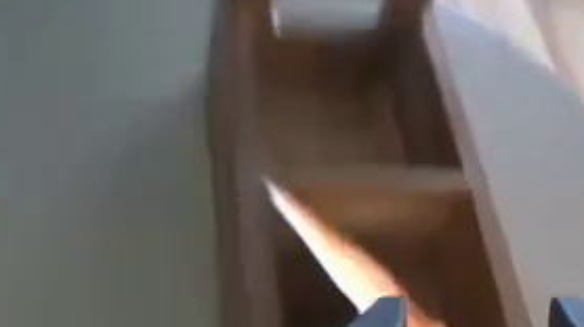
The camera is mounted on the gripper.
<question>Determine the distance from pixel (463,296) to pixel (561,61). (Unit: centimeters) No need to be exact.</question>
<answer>They're about 18 cm apart.</answer>
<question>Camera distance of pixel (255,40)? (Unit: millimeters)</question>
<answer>It's roughly 254 mm from the lens.</answer>
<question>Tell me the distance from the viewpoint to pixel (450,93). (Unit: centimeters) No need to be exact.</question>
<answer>24 cm.</answer>
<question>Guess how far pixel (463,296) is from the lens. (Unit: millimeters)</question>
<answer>Around 209 mm.</answer>
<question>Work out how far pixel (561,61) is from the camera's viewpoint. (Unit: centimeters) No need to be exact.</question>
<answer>The camera is 33 cm from pixel (561,61).</answer>
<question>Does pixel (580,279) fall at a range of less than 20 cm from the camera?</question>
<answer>nope</answer>
